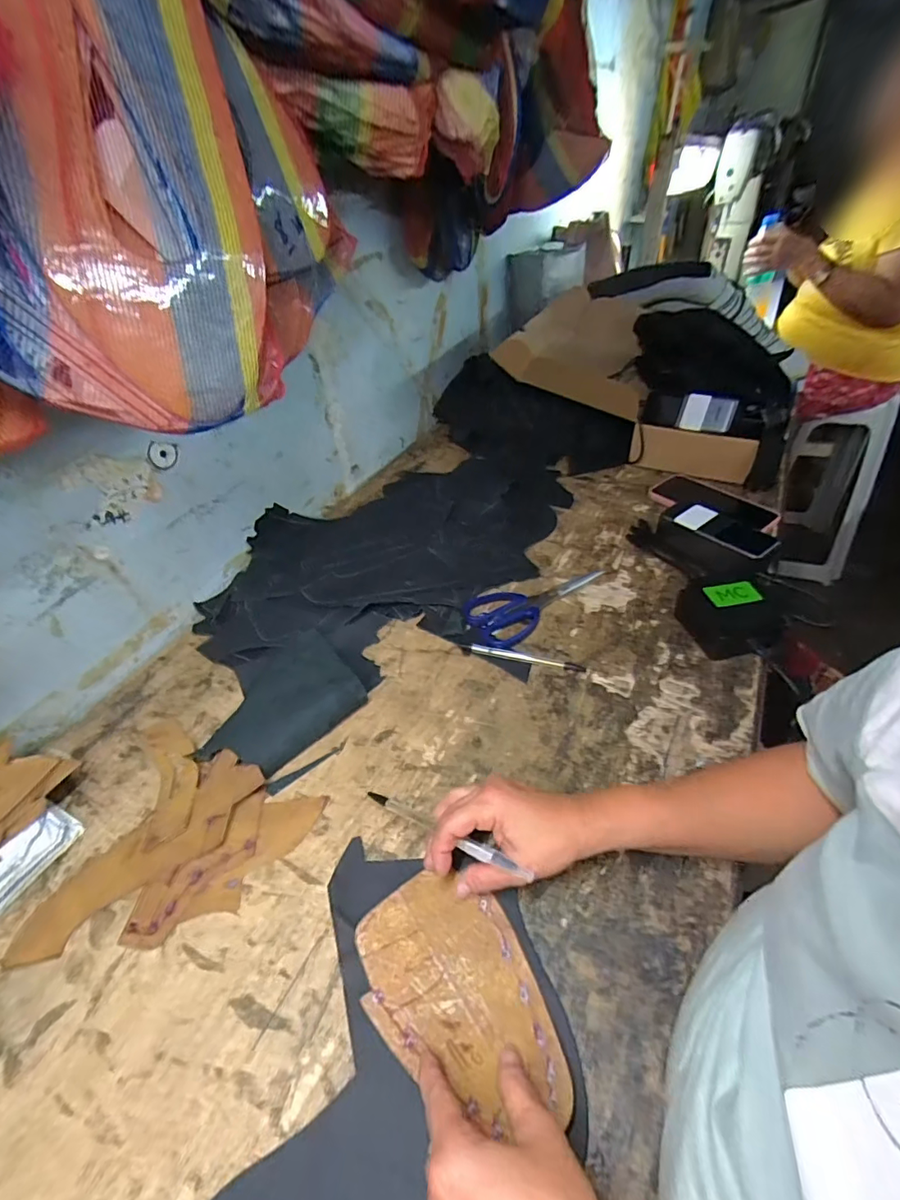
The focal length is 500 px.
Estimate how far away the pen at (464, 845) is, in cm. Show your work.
Edge pixels: (367, 795), (533, 878)
Physical size parallel to the image plane ~ 14.1 cm
Size in pixels = sqrt((533 - 367)**2 + (878 - 795)**2) = 186 px
Distance = focal length * physical size / size in pixels = 500 * 14.1 / 186 = 37.9 cm
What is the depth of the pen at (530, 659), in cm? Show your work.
Edge pixels: (460, 646), (586, 669)
Physical size parallel to the image plane ~ 13.8 cm
Size in pixels = sqrt((586 - 460)**2 + (669 - 646)**2) = 128 px
Distance = focal length * physical size / size in pixels = 500 * 13.8 / 128 = 53.9 cm
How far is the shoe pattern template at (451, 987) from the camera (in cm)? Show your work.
Edge pixels: (395, 892), (502, 1134)
Physical size parallel to the image plane ~ 17.3 cm
Size in pixels = sqrt((502 - 395)**2 + (1134 - 892)**2) = 265 px
Distance = focal length * physical size / size in pixels = 500 * 17.3 / 265 = 32.6 cm
